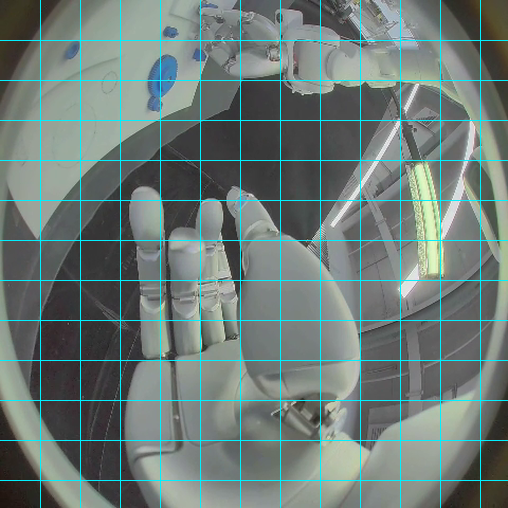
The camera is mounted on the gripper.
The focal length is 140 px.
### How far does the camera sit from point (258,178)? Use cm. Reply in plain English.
From the viewpoint of this photo, point (258,178) is 98.1 centimeters away.

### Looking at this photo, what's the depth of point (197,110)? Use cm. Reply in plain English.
Relative to the camera, point (197,110) sits at a depth of 34.0 centimeters.

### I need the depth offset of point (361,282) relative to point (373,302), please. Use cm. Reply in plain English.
Compared with point (373,302), point (361,282) is farther from the lens by 35.7 centimeters.

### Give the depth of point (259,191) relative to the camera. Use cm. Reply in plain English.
The scene depth at point (259,191) is 103.6 centimeters.

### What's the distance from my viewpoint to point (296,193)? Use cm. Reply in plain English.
In this image, the depth of point (296,193) is roughly 110.4 centimeters.

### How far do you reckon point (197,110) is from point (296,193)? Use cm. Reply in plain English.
The direct distance between point (197,110) and point (296,193) works out to 94.3 centimeters.

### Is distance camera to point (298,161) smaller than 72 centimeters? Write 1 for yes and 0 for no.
0

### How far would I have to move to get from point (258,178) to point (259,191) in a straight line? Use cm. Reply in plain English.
As the crow flies, point (258,178) to point (259,191) is 8.7 centimeters.

